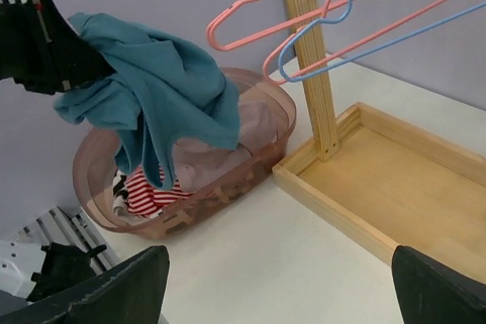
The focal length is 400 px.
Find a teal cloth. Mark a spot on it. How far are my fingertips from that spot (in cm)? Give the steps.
Where the fingertips would meet: at (279, 253), depth ≈ 14.9 cm
Teal cloth: at (166, 77), depth ≈ 49.0 cm
Forward = object depth - fingertip depth = 49.0 - 14.9 = 34.1 cm
Right of the fingertips ≈ -14.4 cm
Down from the fingertips ≈ -17.5 cm
Distance = √(forward² + right² + down²) = √(34.1² + (-14.4)² + (-17.5)²) = 40.9 cm
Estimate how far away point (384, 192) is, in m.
0.697
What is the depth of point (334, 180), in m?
0.738
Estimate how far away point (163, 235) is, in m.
0.702
